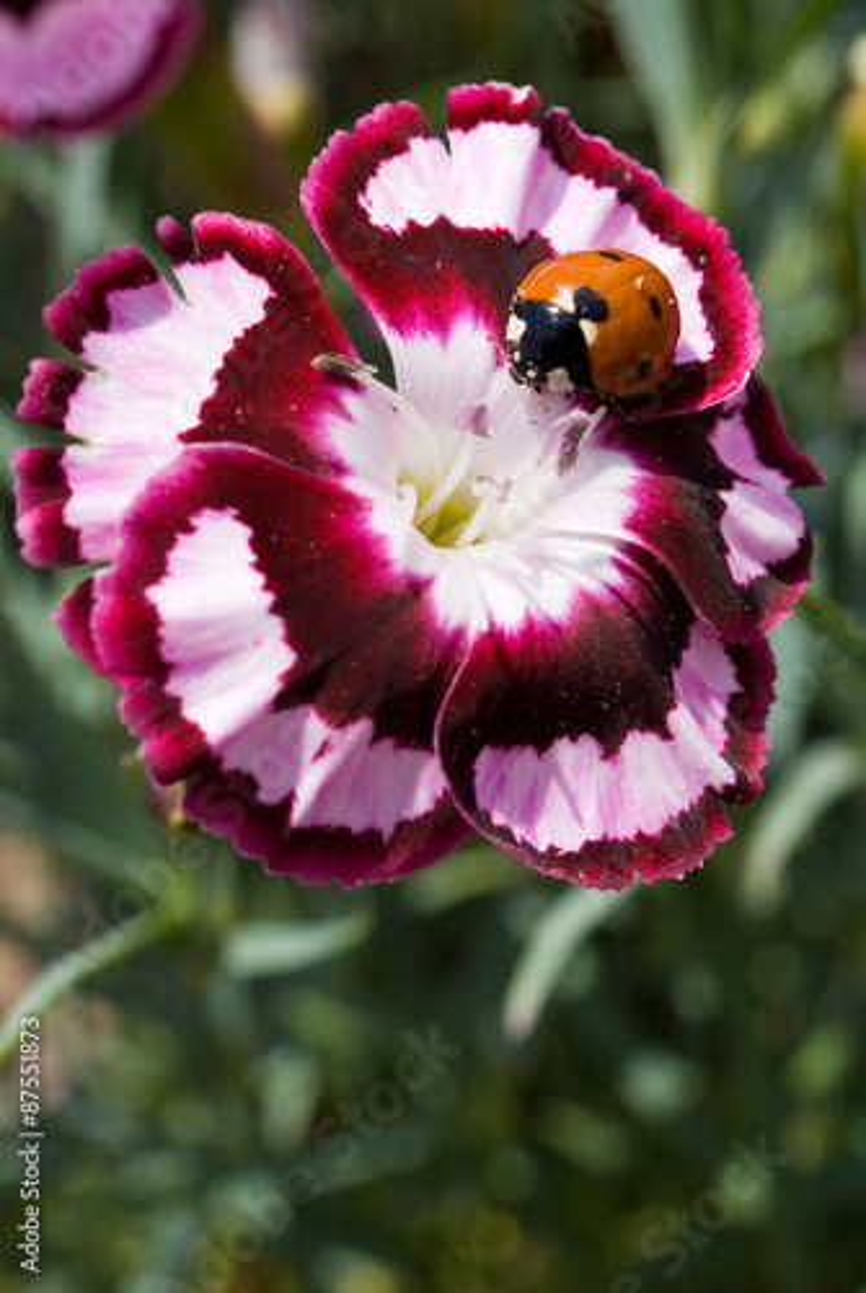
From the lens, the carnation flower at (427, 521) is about 3.6 inches away.
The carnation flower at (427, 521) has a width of 1.3 inches.
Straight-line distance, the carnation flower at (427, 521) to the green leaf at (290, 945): 1.1 inches.
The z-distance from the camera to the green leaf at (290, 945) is 4.3 inches.
